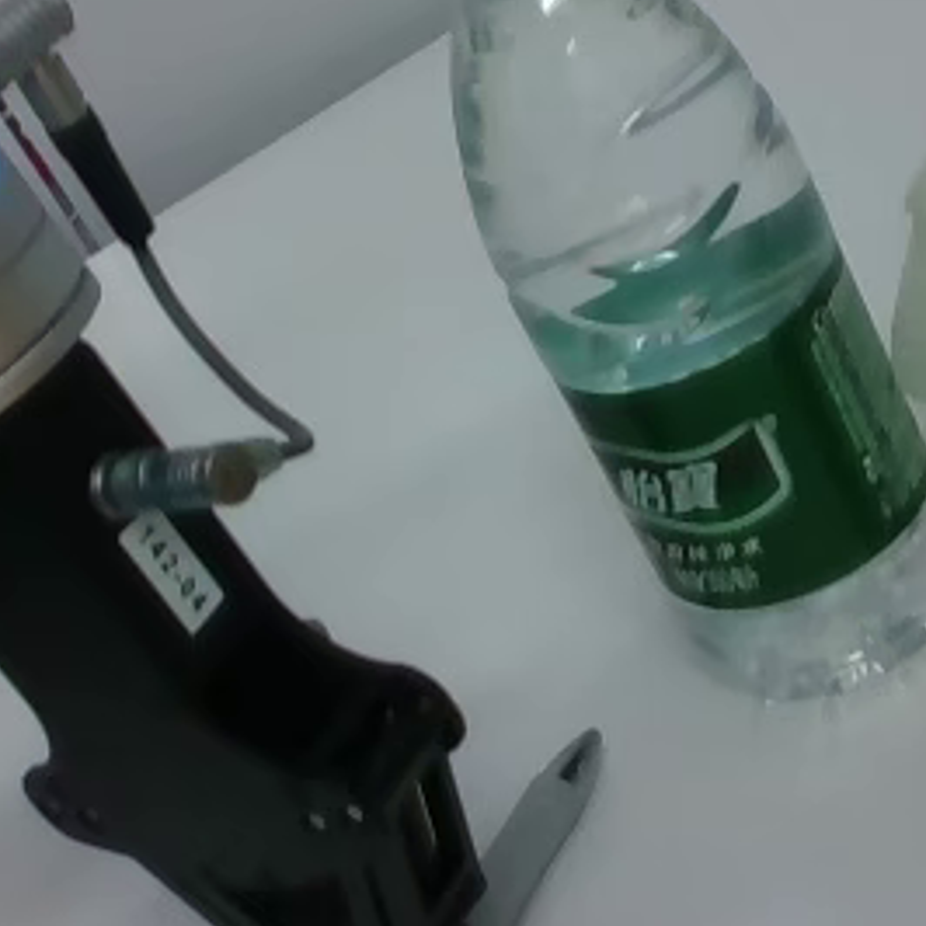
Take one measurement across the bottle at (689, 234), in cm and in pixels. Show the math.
Real size ≈ 5.8 cm
Opposite edges: (520, 319), (810, 174)
Apparent size = √((810 - 520)² + (319 - 174)²) = 324 px
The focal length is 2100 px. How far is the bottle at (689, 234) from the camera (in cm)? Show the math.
Depth = focal length × real size / apparent size = 2100 × 5.8 / 324 = 37.6 cm
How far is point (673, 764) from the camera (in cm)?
42.0
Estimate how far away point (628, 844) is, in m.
0.406
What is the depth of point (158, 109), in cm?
86.0
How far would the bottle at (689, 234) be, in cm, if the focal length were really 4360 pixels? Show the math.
Depth = focal length × real size / apparent size = 4360 × 5.8 / 324 = 78.0 cm
